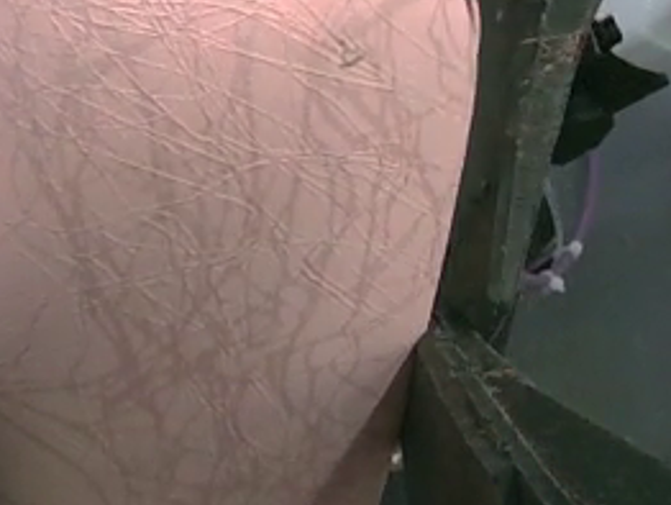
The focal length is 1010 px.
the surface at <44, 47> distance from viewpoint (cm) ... 10.0
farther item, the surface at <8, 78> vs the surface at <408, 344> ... surface at <408, 344>
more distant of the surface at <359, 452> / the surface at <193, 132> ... surface at <359, 452>
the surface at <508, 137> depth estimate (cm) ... 13.6
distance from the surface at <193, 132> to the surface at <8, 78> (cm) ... 2.0
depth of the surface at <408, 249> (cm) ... 11.9
